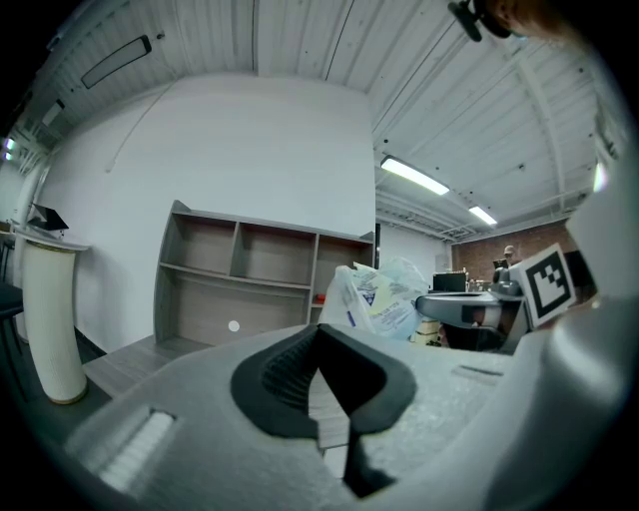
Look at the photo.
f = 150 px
[request] the surface at (445, 238) further from lens than the surface at (230, 229)
(Y/N)
[reply] Y
[request] How much larger is the depth of the surface at (459, 243) than that of the surface at (400, 271)?
[reply] 3.81 m
[request] Find the real distance, not the image one, between the surface at (290, 121) and the surface at (400, 271).
[reply] 1.09 m
[request] Would you say the surface at (290, 121) is behind the surface at (419, 149), depth-wise, from the camera's view? (Y/N)
[reply] N
[request] Depth reading at the surface at (373, 143)?
[reply] 1.71 m
[request] distance the surface at (373, 143) and the surface at (419, 149)
[reply] 0.67 m
[request] How far from the surface at (230, 229) is the surface at (459, 243)?
[reply] 6.13 m
